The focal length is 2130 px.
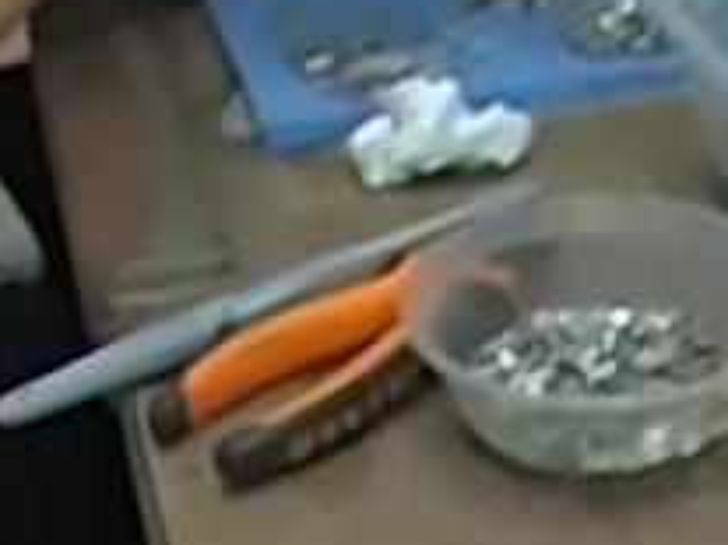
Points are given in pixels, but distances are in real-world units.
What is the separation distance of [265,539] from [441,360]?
2.95 inches

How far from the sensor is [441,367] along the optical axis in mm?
627

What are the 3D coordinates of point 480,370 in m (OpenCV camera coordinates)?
(0.034, 0.029, 0.628)

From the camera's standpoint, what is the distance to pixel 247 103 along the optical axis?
807 mm

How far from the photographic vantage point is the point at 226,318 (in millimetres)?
661

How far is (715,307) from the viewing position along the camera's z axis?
634 mm

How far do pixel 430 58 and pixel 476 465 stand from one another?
0.799 feet

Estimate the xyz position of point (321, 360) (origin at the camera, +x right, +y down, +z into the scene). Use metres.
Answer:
(-0.013, 0.027, 0.654)

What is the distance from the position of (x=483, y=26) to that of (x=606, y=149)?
10.7 cm

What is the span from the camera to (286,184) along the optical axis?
31.07 inches

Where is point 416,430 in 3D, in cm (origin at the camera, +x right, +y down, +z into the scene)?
(1.6, 4.7, 63.2)

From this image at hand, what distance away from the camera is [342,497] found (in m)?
0.61

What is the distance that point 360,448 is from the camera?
0.63 metres

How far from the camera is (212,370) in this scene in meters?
0.65

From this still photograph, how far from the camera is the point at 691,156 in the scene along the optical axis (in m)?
0.79

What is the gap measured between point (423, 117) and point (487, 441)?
7.22 inches

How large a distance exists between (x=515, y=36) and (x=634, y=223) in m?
0.23
